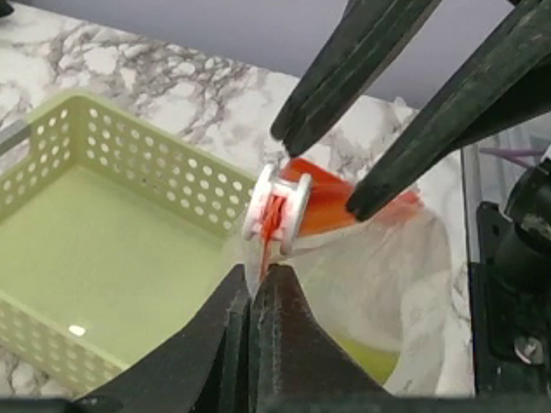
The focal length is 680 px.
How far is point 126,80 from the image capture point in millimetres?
771

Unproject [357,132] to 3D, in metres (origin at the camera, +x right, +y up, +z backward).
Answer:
(0.095, 0.086, -0.786)

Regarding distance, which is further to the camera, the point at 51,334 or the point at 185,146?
the point at 185,146

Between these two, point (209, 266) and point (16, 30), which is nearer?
point (209, 266)

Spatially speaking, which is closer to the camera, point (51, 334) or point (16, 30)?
point (51, 334)

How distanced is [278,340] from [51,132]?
1.775ft

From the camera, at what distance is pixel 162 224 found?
62.1cm

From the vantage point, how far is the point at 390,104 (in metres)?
0.84

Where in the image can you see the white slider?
(282, 203)

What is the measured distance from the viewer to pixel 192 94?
0.78 m

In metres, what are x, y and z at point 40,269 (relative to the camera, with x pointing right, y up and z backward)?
(-0.190, -0.051, -0.558)

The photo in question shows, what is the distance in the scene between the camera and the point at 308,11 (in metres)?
0.83

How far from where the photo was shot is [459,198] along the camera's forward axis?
739 millimetres

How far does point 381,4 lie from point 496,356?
52.7 cm

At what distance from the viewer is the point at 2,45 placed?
0.77 metres

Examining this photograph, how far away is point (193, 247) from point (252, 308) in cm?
50.0

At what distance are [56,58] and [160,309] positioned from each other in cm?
36.8

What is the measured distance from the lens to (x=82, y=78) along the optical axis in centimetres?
75.7
